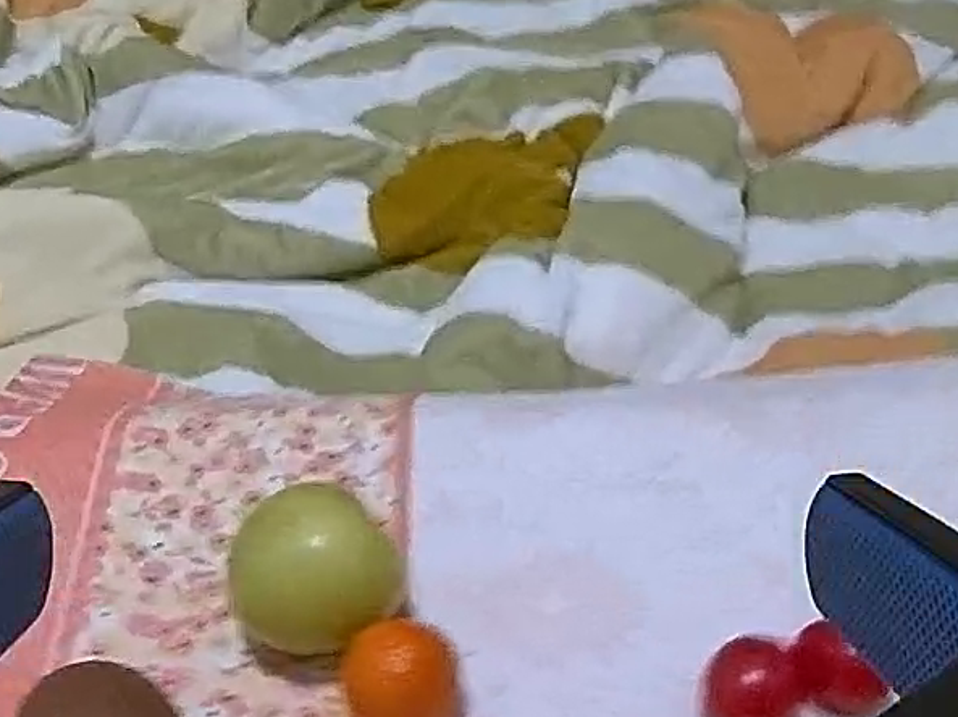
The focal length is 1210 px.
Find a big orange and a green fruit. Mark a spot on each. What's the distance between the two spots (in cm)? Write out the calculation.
Big orange: at (396, 670), depth ≈ 32.3 cm
Green fruit: at (315, 569), depth ≈ 34.3 cm
Gap in the image plane ≈ 3.4 cm
Depth gap = 34.3 − 32.3 = 2.0 cm
Straight-line distance = √(gap in the image plane² + depth gap²) = √(3.4² + 2.0²) = 3.9 cm
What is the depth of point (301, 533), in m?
0.347
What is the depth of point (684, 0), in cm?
110.7
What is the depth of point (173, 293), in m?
0.800
